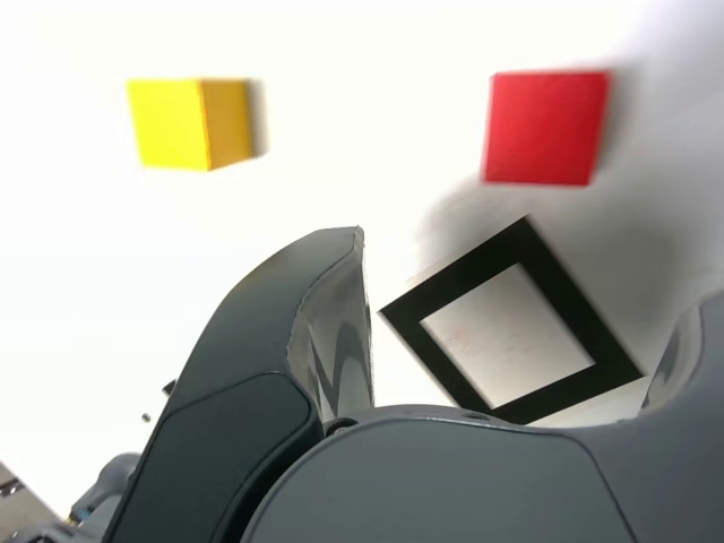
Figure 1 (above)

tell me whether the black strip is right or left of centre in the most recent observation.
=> Right.
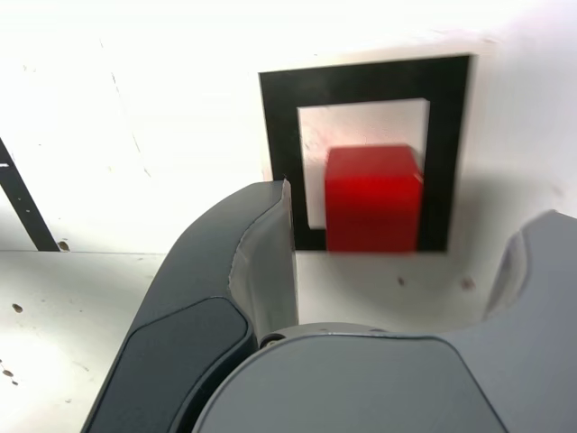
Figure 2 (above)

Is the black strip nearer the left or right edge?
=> Left.
